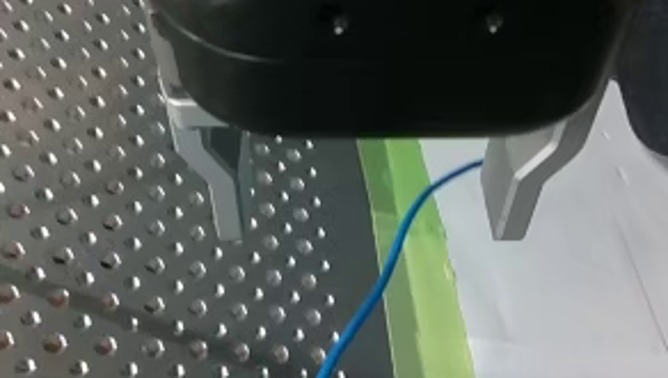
Estimate depth: the surface at x=325, y=179. Give it in cm. No need to be exact. Tell me briefly.
Answer:
Looks like 40 cm.
Find a metal table and give the pixel. If something is missing from the image, reply "None".
Answer:
x=56, y=328
If I'm looking through this camera, how far away is the surface at x=120, y=342 in cm? No need to be exact. Tell me briefly.
Answer:
About 29 cm from the camera.
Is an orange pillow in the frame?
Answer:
no
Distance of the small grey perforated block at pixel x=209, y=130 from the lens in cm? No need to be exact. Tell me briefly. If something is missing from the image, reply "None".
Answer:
None
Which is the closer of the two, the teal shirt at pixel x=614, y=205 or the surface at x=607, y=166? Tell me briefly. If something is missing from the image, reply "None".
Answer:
None
